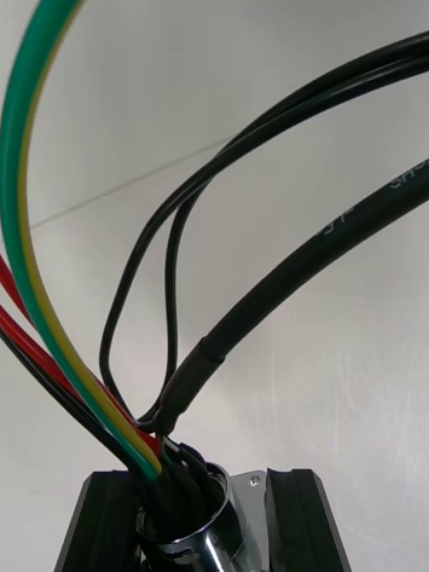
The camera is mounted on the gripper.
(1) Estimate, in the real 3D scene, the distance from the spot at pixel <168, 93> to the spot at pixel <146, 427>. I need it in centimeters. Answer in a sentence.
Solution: A straight line from the spot at pixel <168, 93> to the spot at pixel <146, 427> would be 8.8 cm long.
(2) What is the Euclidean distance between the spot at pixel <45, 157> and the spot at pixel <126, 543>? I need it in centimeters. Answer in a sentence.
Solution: The Euclidean distance from the spot at pixel <45, 157> to the spot at pixel <126, 543> measures 10.3 cm.
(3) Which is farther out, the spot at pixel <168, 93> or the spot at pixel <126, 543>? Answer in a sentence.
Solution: Of the spot at pixel <168, 93> and the spot at pixel <126, 543>, the more remote from the camera is the spot at pixel <168, 93>.
